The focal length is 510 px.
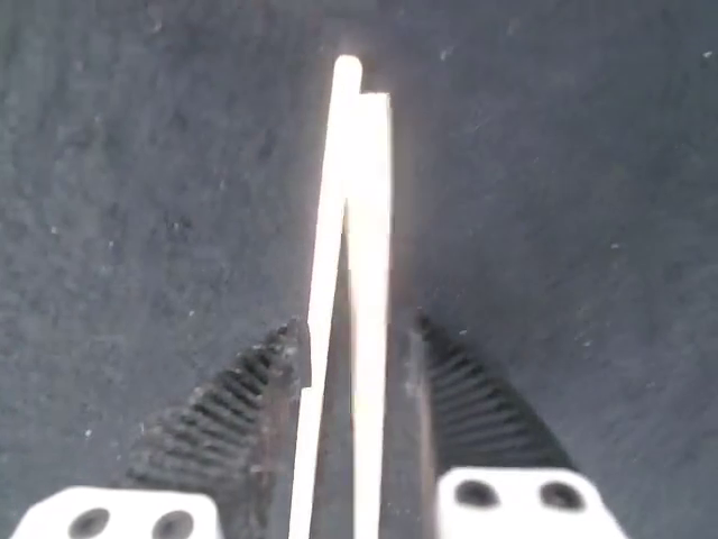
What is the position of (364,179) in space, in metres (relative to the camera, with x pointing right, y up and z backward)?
(0.003, 0.019, -0.117)

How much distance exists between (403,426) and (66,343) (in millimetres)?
90

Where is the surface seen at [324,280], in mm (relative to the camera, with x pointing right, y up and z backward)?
(-7, -5, -126)

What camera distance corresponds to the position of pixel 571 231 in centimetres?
12.8

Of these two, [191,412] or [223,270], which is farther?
[223,270]

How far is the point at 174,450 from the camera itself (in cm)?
8.5

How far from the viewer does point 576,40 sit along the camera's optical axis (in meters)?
0.11

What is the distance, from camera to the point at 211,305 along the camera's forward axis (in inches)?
5.08

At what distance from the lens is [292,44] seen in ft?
0.35

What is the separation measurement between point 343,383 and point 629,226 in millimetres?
82

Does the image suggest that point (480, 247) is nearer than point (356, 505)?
Yes

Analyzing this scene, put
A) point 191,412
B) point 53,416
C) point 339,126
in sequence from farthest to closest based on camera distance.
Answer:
point 53,416, point 339,126, point 191,412

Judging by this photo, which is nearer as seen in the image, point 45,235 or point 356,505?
point 45,235

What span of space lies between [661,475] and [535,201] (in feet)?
0.34

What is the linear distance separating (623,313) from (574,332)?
0.01 m

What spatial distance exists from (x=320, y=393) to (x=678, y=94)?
0.365ft

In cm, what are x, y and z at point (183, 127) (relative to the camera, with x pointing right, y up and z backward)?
(-3.7, 3.0, -11.3)

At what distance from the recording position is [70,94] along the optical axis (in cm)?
10.9

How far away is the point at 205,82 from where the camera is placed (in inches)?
4.33

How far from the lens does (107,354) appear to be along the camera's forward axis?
132 mm

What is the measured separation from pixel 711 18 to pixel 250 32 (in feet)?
0.33

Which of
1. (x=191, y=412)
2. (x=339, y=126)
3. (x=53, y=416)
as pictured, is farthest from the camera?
(x=53, y=416)

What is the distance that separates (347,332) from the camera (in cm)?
12.8
